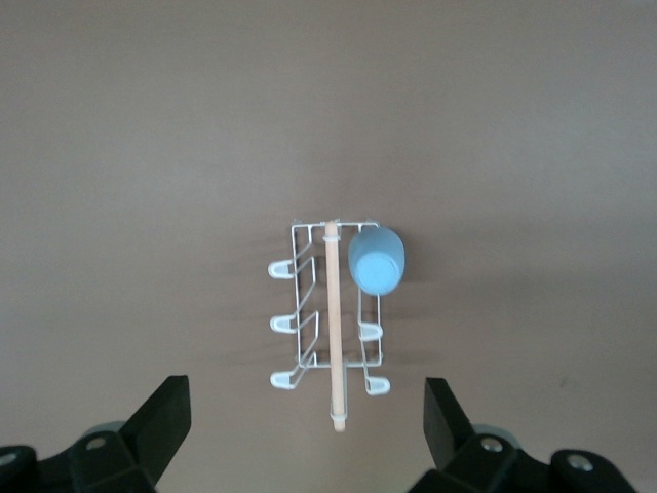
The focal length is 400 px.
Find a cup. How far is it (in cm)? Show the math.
Location: (377, 261)
Edges: (348, 261), (403, 261)
Apparent size = 403 − 348 = 55 px
Actual size ≈ 6.8 cm
Depth = focal length × actual size ÷ apparent size = 400 × 6.8 ÷ 55 = 49.5 cm
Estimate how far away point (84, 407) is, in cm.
67.7
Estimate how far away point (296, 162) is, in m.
0.60
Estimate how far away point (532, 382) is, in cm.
63.8
